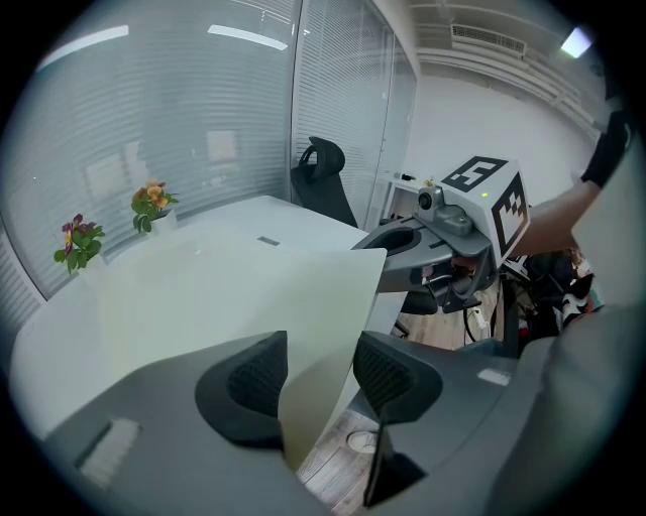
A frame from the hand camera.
Operator: How far apart, point to point, are pixel (250, 173) and pixel (245, 153) in m? Roughly is fine.
Robot: The actual distance between pixel (250, 173) and pixel (245, 153) is close to 0.08 m.
Operator: Tell me how far into the scene pixel (250, 173) sits, measured from the camera. Answer in m. Roughly is fine.
Robot: Pixel (250, 173) sits 0.51 m from the camera.
Operator: the depth at pixel (420, 154) in m? Roughly is fine.
Robot: Seen from the camera, pixel (420, 154) lies at a depth of 1.31 m.
Operator: Compared with pixel (257, 339), is pixel (245, 153) farther from the camera? (Y/N)
Robot: Y.
Operator: From where the camera sits, does pixel (245, 160) lie nearer than pixel (382, 177)? (Y/N)
Robot: Y.
Operator: dist pixel (245, 160) to pixel (382, 177) in m? Roughly is fine.
Robot: The vector from pixel (245, 160) to pixel (382, 177) has a length of 1.19 m.
Operator: distance from pixel (236, 164) to pixel (420, 154) in m? Roughly is fine.
Robot: Pixel (236, 164) and pixel (420, 154) are 1.83 m apart.
